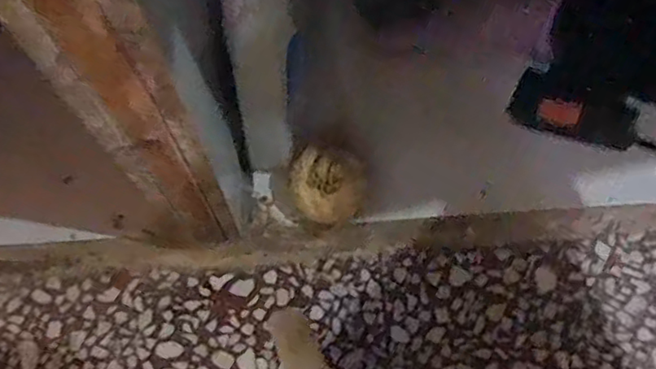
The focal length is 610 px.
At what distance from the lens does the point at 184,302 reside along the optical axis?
0.43m

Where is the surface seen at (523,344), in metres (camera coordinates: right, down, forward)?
(0.136, 0.111, 0.423)

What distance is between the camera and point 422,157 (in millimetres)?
460

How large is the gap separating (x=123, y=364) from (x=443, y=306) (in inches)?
8.85

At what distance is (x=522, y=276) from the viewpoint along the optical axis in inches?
17.34

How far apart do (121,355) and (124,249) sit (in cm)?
7.4

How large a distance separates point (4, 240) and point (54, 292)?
0.168 ft

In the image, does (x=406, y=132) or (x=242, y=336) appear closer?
(x=242, y=336)

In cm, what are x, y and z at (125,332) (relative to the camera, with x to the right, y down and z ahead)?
(-14.0, 10.3, 42.3)

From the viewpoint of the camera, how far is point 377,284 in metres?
0.44

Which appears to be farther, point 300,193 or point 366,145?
point 366,145

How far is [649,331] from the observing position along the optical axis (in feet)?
1.40

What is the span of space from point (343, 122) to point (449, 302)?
0.15 m

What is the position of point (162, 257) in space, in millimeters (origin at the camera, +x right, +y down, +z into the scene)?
(-120, 53, 440)

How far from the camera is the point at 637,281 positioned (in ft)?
1.44

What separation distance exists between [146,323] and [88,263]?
6.2cm

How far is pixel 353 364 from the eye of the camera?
415mm

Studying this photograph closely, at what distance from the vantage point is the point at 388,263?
44.1 centimetres

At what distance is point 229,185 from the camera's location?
0.43m

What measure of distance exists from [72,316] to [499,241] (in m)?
0.31
